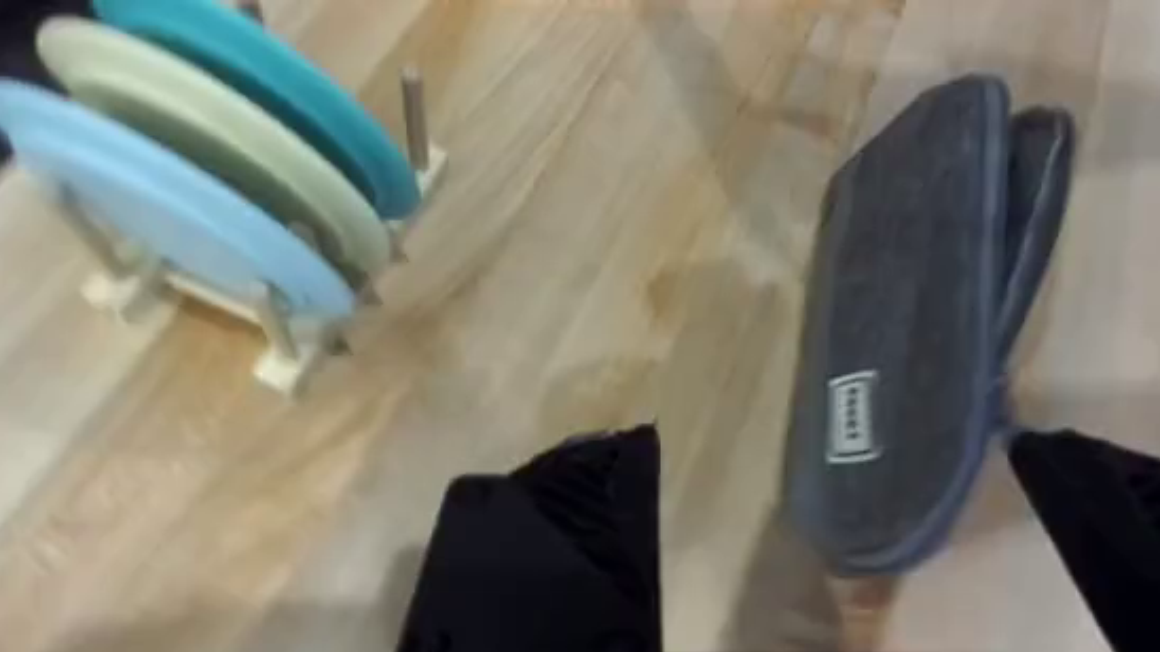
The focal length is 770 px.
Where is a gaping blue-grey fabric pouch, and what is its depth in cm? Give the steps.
Position in the image: (949, 193)
Endpoints: (830, 564), (985, 76)
Size in the image = √((985 - 830)² + (564 - 76)²) = 512 px
Physical size ≈ 23.2 cm
Distance = focal length · physical size / size in the image = 770 · 23.2 / 512 = 34.9 cm
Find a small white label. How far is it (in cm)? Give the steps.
Position in the image: (854, 447)
Endpoints: (854, 373), (854, 462)
Size in the image = 462 - 373 = 89 px
Physical size ≈ 3.6 cm
Distance = focal length · physical size / size in the image = 770 · 3.6 / 89 = 31.1 cm
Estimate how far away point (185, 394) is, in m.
0.291
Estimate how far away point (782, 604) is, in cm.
32.6
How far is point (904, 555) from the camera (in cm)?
29.7
